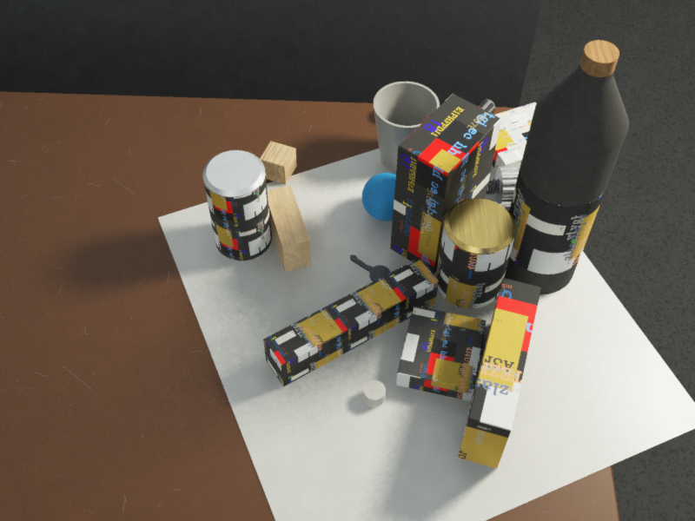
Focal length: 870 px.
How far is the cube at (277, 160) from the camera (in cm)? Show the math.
Physical size ≈ 4.4 cm
Endpoints: (272, 179), (283, 145)
Size in pixels = √((283 - 272)² + (179 - 145)²) = 36 px
Depth = focal length · physical size / size in pixels = 870 · 4.4 / 36 = 106.3 cm
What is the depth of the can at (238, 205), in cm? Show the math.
Physical size ≈ 6.4 cm
Endpoints: (209, 210), (267, 201)
Size in pixels = √((267 - 209)² + (210 - 201)²) = 59 px
Depth = focal length · physical size / size in pixels = 870 · 6.4 / 59 = 94.4 cm
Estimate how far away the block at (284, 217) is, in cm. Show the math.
Physical size ≈ 9.6 cm
Endpoints: (275, 188), (300, 267)
Size in pixels = √((300 - 275)² + (267 - 188)²) = 83 px
Depth = focal length · physical size / size in pixels = 870 · 9.6 / 83 = 100.6 cm
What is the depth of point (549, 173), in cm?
82.3
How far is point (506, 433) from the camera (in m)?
0.79
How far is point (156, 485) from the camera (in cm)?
83.9
